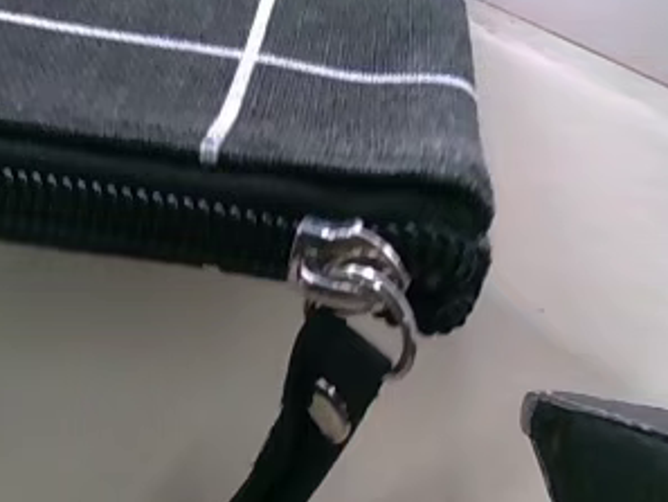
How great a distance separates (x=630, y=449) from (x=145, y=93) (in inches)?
2.55

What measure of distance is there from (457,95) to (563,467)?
4.8 centimetres

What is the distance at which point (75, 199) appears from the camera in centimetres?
9.4

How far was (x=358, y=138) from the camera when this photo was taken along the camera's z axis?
10.2 cm

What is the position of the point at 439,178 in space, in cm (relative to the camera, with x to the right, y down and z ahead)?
(1.0, -0.7, 9.5)

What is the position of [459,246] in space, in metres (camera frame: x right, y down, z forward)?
(0.012, 0.000, 0.094)

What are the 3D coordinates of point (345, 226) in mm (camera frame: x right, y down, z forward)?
(1, -2, 94)

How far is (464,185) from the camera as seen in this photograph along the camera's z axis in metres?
0.095

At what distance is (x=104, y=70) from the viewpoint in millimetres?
109

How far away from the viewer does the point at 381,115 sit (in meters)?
0.108

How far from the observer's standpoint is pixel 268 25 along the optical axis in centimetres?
13.2

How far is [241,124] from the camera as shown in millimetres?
101

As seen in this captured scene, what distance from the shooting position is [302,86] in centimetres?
11.4

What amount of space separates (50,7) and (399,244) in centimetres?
6.7

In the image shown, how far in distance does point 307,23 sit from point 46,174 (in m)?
0.055

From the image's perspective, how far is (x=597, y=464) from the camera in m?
0.092

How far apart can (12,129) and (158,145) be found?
0.053 ft
